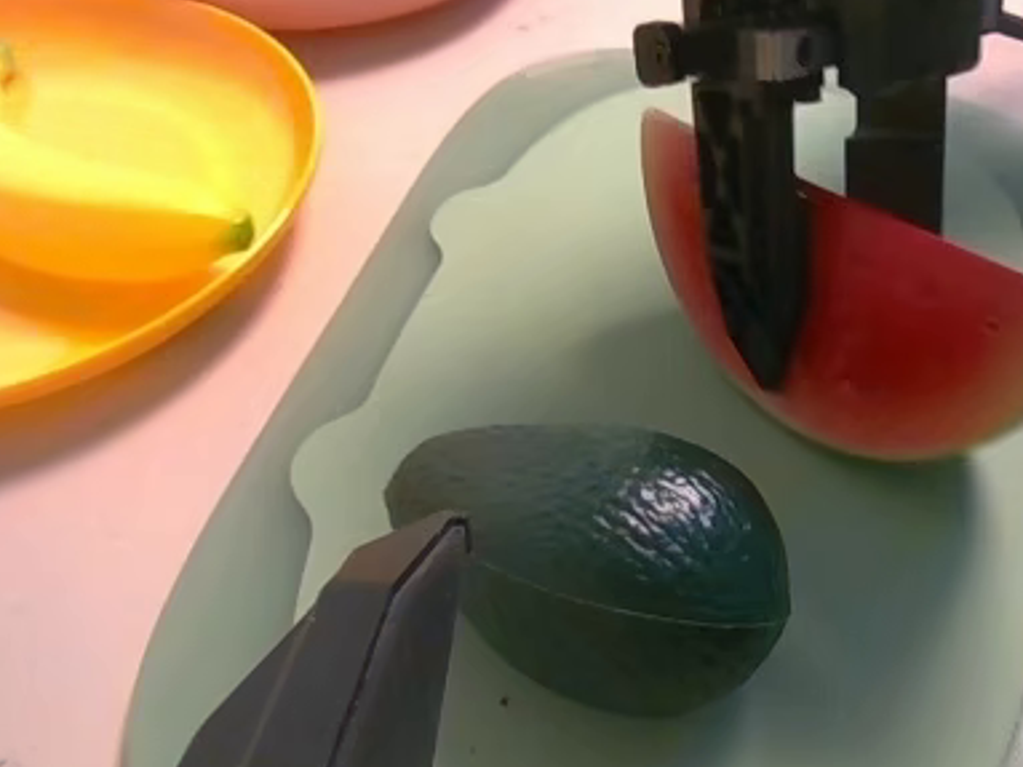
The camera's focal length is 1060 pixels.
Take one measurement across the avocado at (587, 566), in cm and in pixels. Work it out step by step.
Physical size: about 5.4 cm
Opposite edges: (587, 426), (587, 704)
Size in pixels = 704 - 426 = 278 px
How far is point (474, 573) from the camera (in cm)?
19.8
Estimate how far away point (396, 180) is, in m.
0.344
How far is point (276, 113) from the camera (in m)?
0.345
